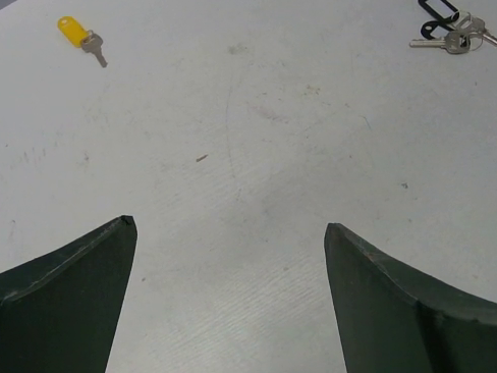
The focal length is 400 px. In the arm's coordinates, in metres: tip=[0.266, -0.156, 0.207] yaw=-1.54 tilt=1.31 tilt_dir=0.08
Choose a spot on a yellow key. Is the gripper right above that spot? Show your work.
Yellow key: pixel (70, 27)
Spot straight below the gripper: (280, 301)
Offset right in the image ≈ -0.239 m
Offset up in the image ≈ 0.317 m
Image right, in the arm's axes = (cos(yaw), sin(yaw)) = (cos(-1.54), sin(-1.54)) = (0.031, -1.000)
Image up, in the arm's axes = (-sin(yaw), cos(yaw)) = (1.000, 0.031)
Move = offset right × image right + offset up × image up = -0.239 × (0.031, -1.000) + 0.317 × (1.000, 0.031) = (0.310, 0.249) m
New position = tip + move = (0.266, -0.156) + (0.310, 0.249) = (0.576, 0.093) m
Length of the move = √(0.310² + 0.249²) = 0.398 m
Lined up (within 0.02 m)? 0.398 ≥ 0.02, so no
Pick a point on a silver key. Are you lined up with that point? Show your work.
Silver key: pixel (454, 42)
Spot straight below the gripper: (280, 301)
Offset right in the image ≈ 0.174 m
Offset up in the image ≈ 0.233 m
Image right, in the arm's axes = (cos(yaw), sin(yaw)) = (cos(-1.54), sin(-1.54)) = (0.031, -1.000)
Image up, in the arm's axes = (-sin(yaw), cos(yaw)) = (1.000, 0.031)
Move = offset right × image right + offset up × image up = 0.174 × (0.031, -1.000) + 0.233 × (1.000, 0.031) = (0.238, -0.167) m
New position = tip + move = (0.266, -0.156) + (0.238, -0.167) = (0.504, -0.323) m
Length of the move = √(0.238² + (-0.167)²) = 0.291 m
Lined up (within 0.02 m)? 0.291 ≥ 0.02, so no
